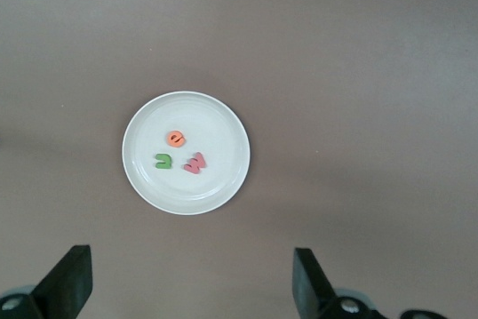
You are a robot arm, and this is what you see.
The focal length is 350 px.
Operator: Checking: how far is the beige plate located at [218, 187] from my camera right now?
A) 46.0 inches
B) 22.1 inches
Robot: B
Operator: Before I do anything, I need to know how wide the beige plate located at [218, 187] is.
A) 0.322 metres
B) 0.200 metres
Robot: B
